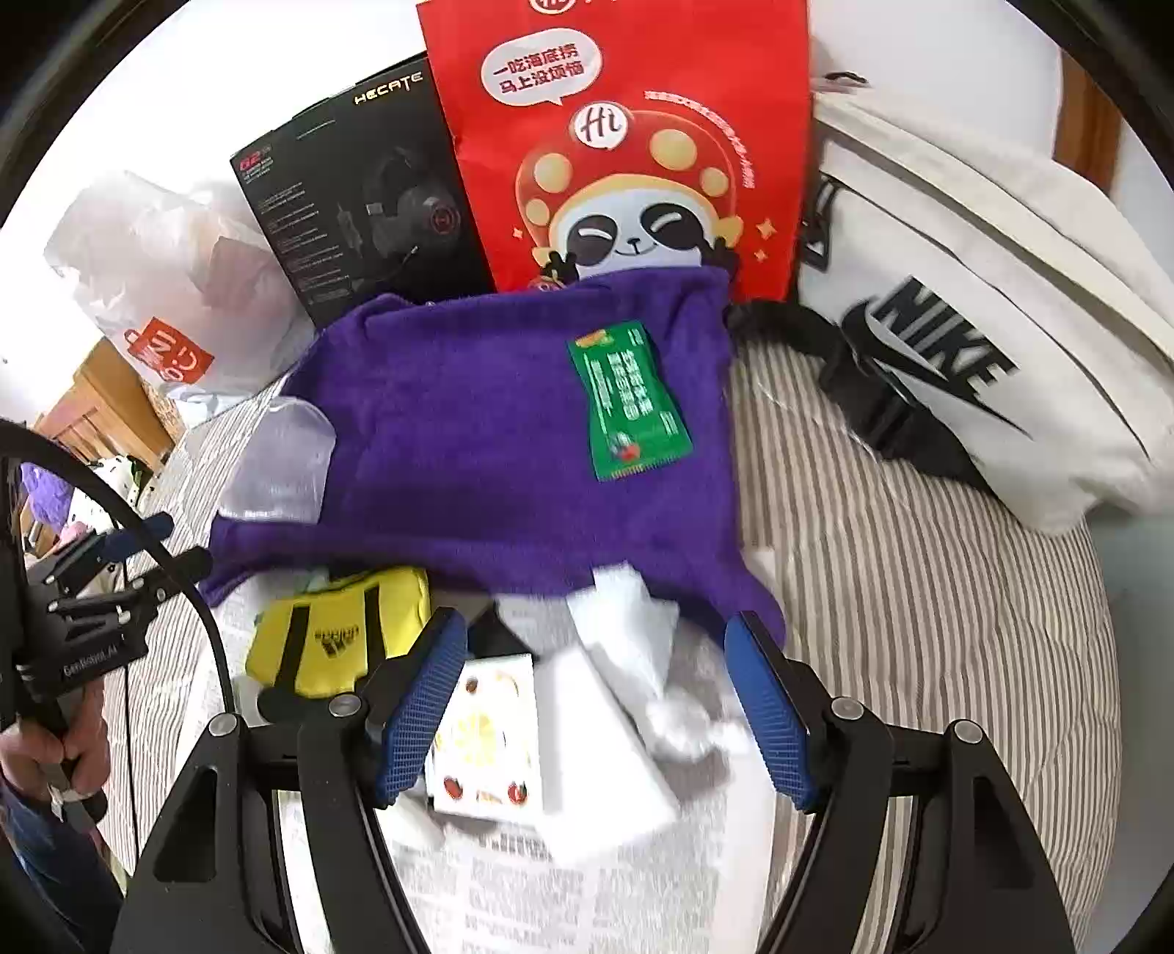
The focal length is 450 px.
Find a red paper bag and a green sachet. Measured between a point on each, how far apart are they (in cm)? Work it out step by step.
Red paper bag: at (624, 147), depth ≈ 21.7 cm
Green sachet: at (627, 399), depth ≈ 27.1 cm
Difference in the image plane ≈ 15.7 cm
Depth difference = 27.1 − 21.7 = 5.4 cm
Total distance = √(difference in the image plane² + depth difference²) = √(15.7² + 5.4²) = 16.6 cm
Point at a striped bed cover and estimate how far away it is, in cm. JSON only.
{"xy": [917, 587], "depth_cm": 19.3}
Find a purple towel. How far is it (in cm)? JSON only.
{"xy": [513, 439], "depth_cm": 27.5}
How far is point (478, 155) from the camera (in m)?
0.232
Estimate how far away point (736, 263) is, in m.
0.274
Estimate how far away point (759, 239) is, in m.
0.256
